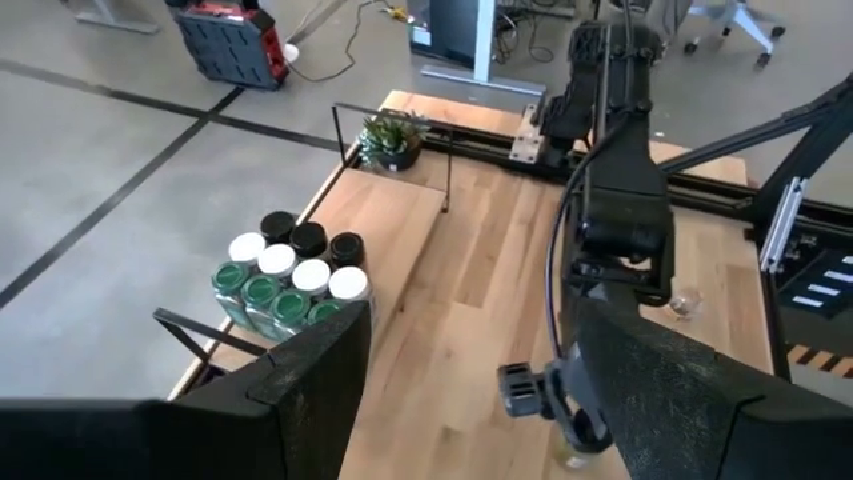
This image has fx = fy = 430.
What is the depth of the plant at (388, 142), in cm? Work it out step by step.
Real span ≈ 11.2 cm
Edge pixels: (359, 142), (419, 142)
Span in pixels = 419 - 359 = 60 px
Distance from the camera = focal length * real span / span in pixels = 430 * 11.2 / 60 = 80.3 cm
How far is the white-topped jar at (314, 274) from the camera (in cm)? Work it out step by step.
Real span ≈ 4.2 cm
Edge pixels: (304, 292), (322, 262)
Span in pixels = sqrt((322 - 304)^2 + (292 - 262)^2) = 35 px
Distance from the camera = focal length * real span / span in pixels = 430 * 4.2 / 35 = 51.6 cm
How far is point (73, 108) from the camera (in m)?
2.370
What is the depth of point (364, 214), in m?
0.724
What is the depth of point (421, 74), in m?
2.585
